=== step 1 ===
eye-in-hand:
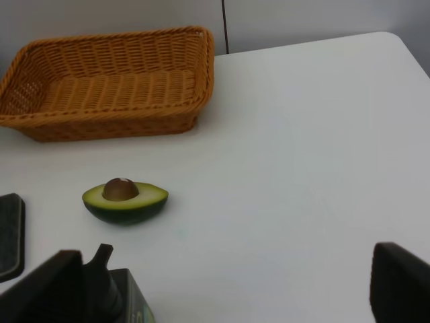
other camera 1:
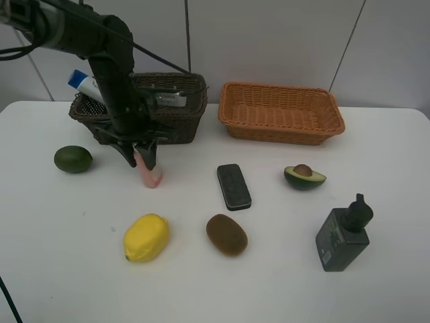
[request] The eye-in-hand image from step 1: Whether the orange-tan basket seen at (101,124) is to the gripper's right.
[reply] no
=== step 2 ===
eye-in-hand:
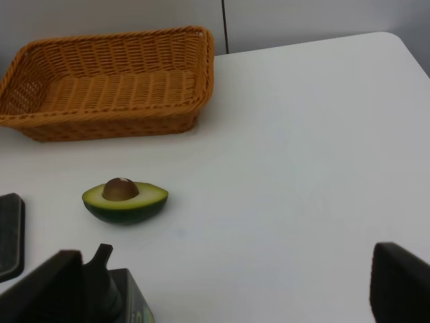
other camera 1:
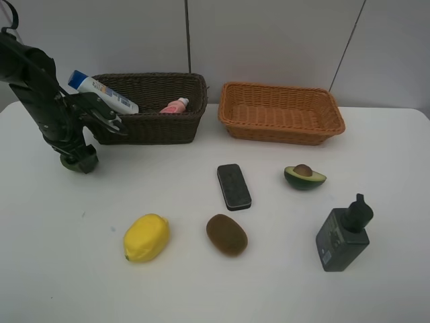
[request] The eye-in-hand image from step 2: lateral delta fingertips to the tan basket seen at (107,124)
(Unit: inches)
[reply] 5 in to the left
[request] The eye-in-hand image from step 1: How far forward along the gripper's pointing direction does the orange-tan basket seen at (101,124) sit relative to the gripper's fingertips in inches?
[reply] 16 in
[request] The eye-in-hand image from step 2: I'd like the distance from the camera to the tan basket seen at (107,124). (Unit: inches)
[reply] 20 in
